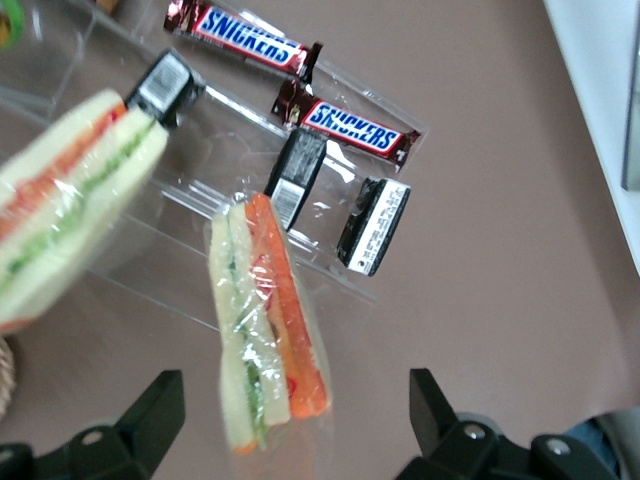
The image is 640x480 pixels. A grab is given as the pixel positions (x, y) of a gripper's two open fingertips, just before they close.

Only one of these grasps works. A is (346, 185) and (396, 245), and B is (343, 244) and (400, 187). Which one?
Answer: A

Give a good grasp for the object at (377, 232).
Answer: [[337, 207], [396, 235]]

